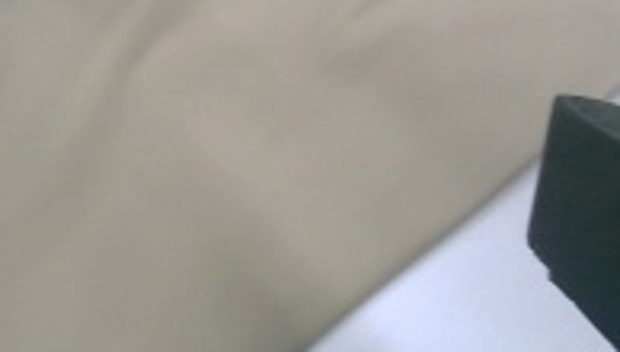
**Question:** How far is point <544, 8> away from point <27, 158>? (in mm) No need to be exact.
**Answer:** 167 mm

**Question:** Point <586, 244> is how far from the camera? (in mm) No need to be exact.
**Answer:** 92 mm

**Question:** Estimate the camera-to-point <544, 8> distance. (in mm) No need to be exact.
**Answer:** 229 mm

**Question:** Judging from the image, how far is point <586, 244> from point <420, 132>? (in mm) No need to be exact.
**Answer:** 112 mm

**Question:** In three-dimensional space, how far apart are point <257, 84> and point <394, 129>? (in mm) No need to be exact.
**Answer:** 43 mm

